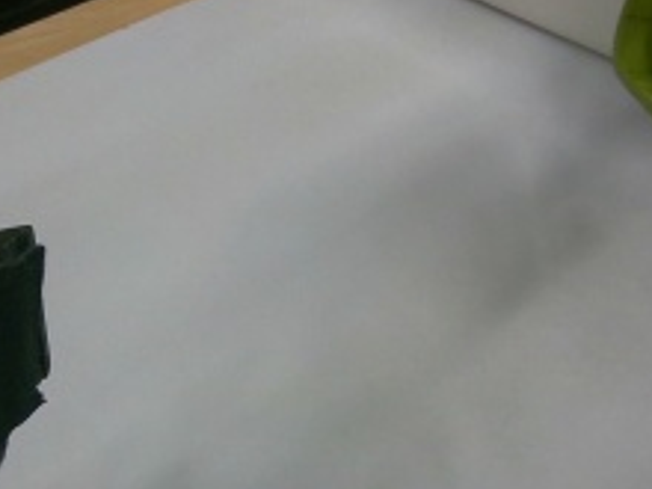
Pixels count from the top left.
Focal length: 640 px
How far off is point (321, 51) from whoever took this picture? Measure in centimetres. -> Roughly 37.3cm
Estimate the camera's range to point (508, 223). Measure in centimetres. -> Roughly 27.7cm
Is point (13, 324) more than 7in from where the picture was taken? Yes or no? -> No
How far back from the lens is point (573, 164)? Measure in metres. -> Roughly 0.300m
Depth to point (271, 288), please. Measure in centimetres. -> Roughly 25.7cm
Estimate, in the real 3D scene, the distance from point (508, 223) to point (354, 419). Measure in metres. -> Roughly 0.112m
